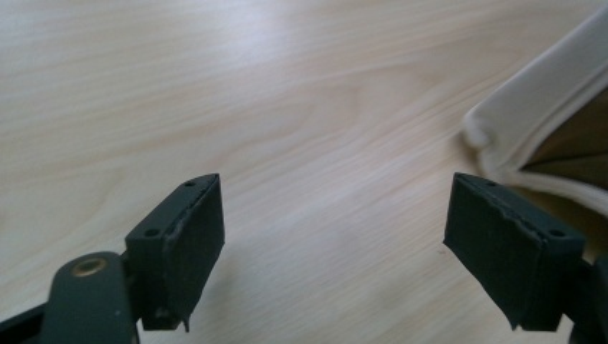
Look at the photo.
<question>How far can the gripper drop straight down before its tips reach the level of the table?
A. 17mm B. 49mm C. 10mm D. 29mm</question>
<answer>D</answer>
